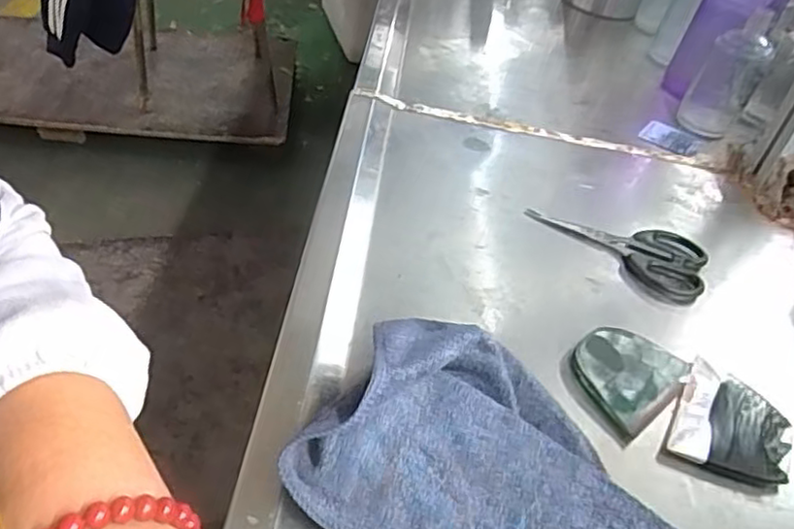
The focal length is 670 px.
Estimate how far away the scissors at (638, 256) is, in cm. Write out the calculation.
Opposite edges: (534, 209), (685, 304)
True size parallel to the image plane ≈ 14.1 cm
Apparent size = √((685 - 534)² + (304 - 209)²) = 178 px
Depth = focal length · true size / apparent size = 670 · 14.1 / 178 = 53.1 cm
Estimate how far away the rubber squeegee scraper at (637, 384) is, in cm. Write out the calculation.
Opposite edges: (587, 333), (663, 409)
True size parallel to the image plane ≈ 6.8 cm
Apparent size = √((663 - 587)² + (409 - 333)²) = 107 px
Depth = focal length · true size / apparent size = 670 · 6.8 / 107 = 42.6 cm
